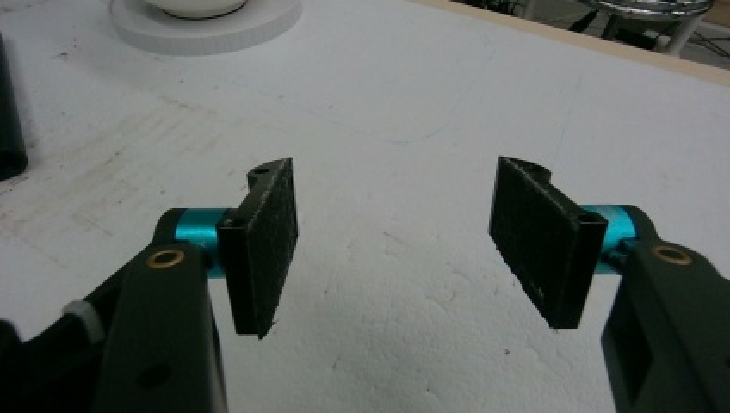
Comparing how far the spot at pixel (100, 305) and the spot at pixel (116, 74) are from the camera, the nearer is the spot at pixel (100, 305).
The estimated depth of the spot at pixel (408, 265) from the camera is 17.7 centimeters.
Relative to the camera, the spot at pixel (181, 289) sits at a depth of 6.6 centimeters.
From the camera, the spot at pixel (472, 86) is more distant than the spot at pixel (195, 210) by 18.5 centimeters.
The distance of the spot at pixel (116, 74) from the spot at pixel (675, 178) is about 38.1 centimeters.
